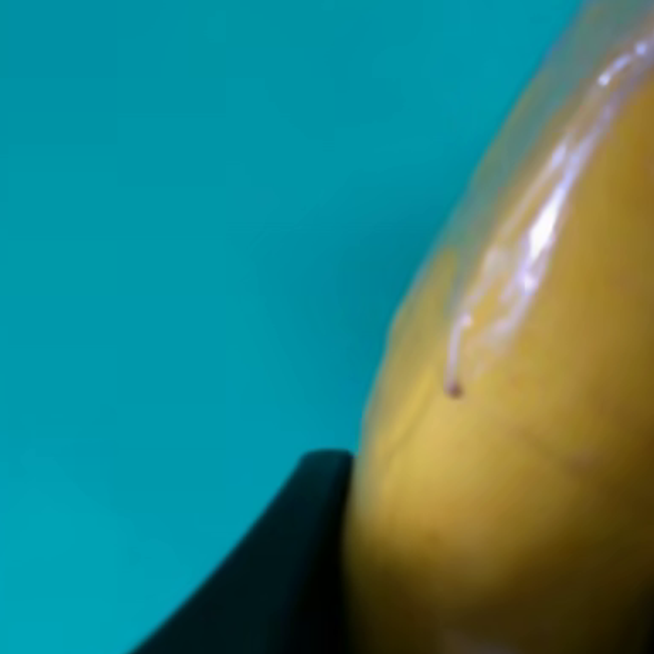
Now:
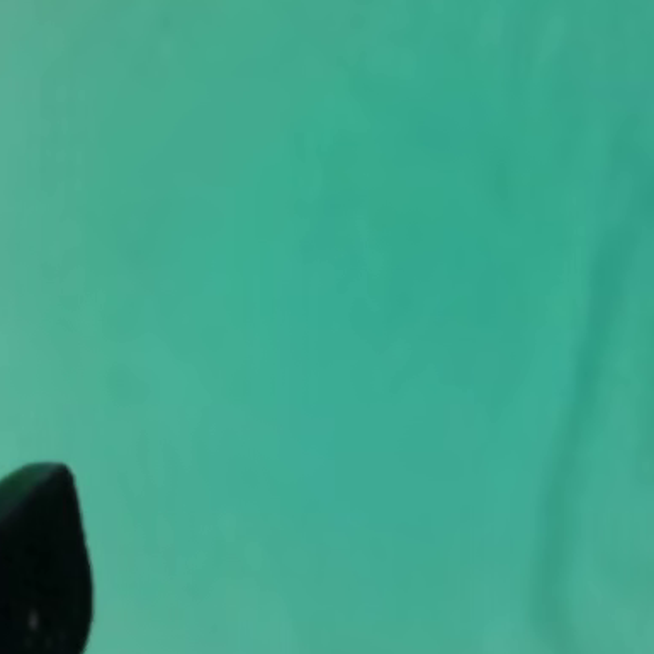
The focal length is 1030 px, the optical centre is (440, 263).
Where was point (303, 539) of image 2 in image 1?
out of view
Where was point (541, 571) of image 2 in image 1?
out of view
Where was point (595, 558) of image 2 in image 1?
out of view
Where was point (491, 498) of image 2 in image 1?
out of view
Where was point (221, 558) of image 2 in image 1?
out of view
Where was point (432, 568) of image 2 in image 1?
out of view
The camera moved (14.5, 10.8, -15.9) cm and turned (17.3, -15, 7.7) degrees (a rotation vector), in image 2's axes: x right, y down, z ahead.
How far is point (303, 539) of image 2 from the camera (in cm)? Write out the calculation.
In image 1: out of view, so can't triangulate
Estimated depth ≈ 39.8 cm
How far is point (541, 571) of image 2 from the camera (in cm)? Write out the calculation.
In image 1: out of view, so can't triangulate
Estimated depth ≈ 38.8 cm
